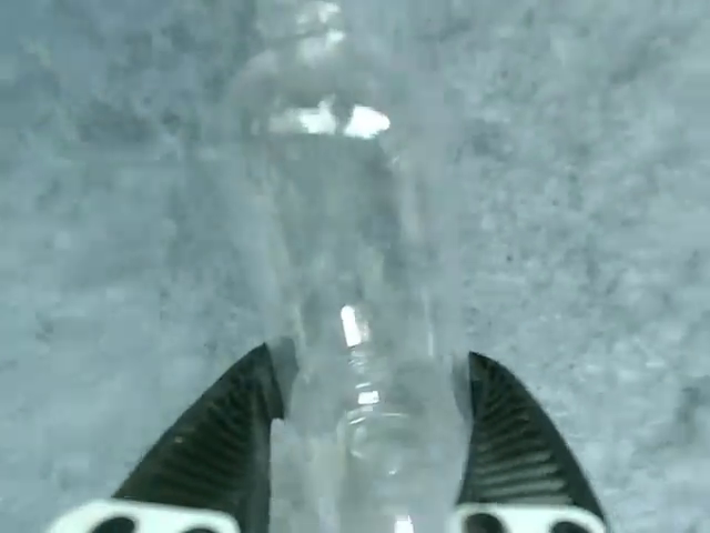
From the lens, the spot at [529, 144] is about 107mm away.
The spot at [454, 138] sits 107mm from the camera.
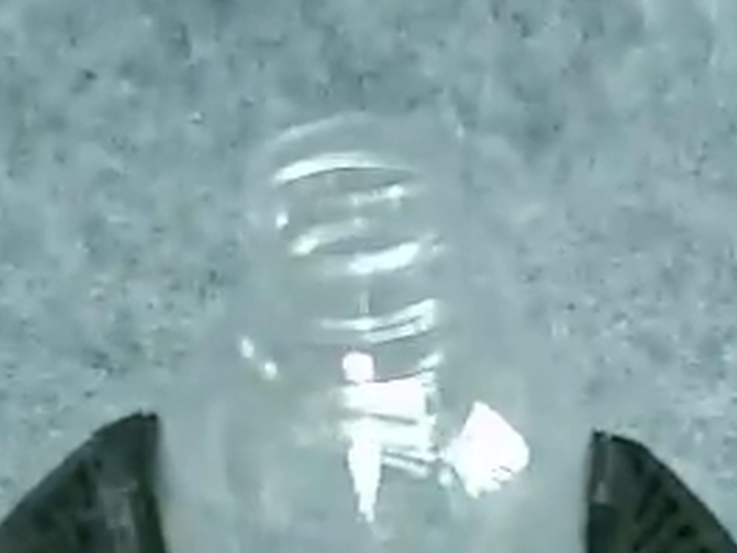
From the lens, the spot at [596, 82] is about 205mm away.
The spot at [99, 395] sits 196mm from the camera.
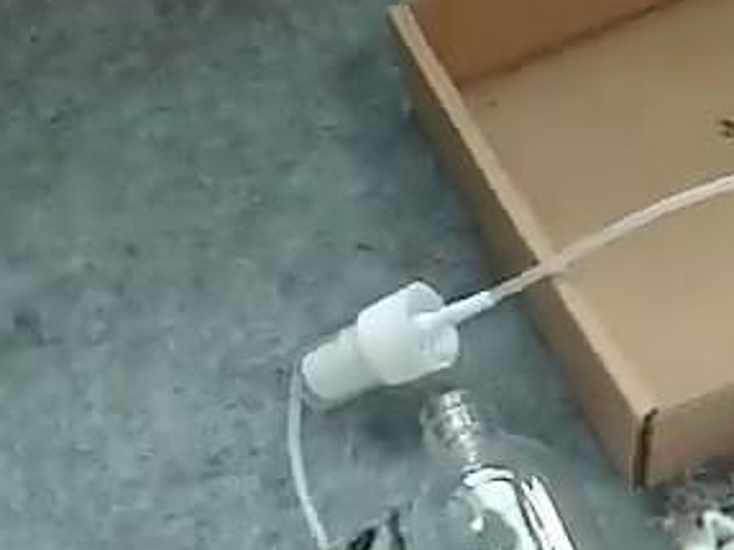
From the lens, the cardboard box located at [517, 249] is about 292mm away.
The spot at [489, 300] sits 281mm from the camera.
